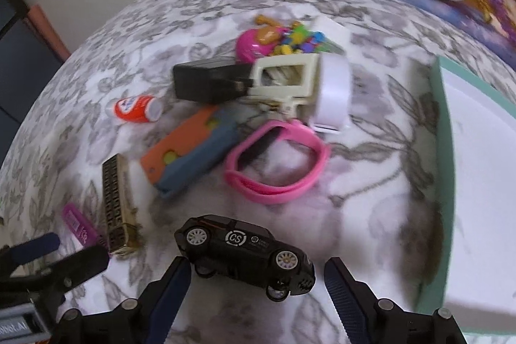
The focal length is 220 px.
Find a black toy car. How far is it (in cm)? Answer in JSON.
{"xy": [247, 252], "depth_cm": 9.4}
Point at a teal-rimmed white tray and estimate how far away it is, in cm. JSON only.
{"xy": [440, 161], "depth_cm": 11.9}
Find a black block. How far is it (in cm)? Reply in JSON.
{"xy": [208, 84], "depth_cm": 12.7}
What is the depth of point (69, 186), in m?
0.174
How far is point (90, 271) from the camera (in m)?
0.099
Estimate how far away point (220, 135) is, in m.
0.136
